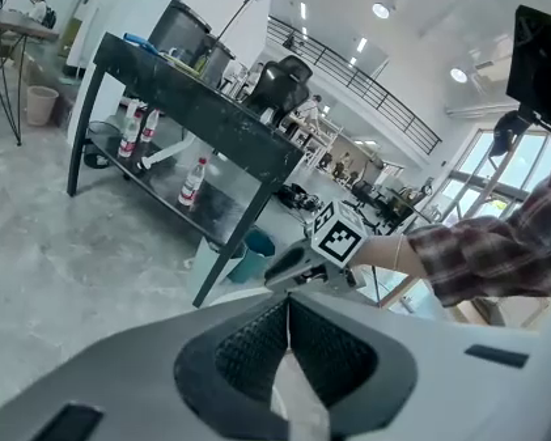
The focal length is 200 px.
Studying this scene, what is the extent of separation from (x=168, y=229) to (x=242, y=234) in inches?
28.94

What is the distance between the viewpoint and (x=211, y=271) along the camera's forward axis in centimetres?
80.9

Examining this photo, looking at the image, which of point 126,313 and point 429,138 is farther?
point 429,138

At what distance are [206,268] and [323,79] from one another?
19.972ft

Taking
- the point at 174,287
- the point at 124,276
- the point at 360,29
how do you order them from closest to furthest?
the point at 124,276 < the point at 174,287 < the point at 360,29

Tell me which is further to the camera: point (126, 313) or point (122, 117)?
point (122, 117)

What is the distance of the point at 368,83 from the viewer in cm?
475.2

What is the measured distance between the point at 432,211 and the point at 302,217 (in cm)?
154.7

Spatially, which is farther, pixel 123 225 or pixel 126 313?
pixel 123 225

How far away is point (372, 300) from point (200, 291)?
44.62 inches

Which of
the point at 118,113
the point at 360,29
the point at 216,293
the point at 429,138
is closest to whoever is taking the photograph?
the point at 216,293

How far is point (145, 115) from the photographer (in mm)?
1014

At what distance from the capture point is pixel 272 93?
152.3cm

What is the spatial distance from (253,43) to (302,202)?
3689mm

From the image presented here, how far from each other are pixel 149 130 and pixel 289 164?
1.034m

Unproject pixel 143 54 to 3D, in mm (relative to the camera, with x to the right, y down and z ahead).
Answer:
(-489, -574, 487)

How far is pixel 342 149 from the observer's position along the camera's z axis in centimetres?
546.0

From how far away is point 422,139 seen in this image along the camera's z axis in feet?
16.407

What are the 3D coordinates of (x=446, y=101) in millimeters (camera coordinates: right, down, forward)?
(5414, -3597, 4246)

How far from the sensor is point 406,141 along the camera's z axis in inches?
198.91

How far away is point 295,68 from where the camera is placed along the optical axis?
140.9 centimetres

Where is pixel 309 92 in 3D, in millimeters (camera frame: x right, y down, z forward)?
(310, -1186, 1579)

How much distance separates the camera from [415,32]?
310.2 cm
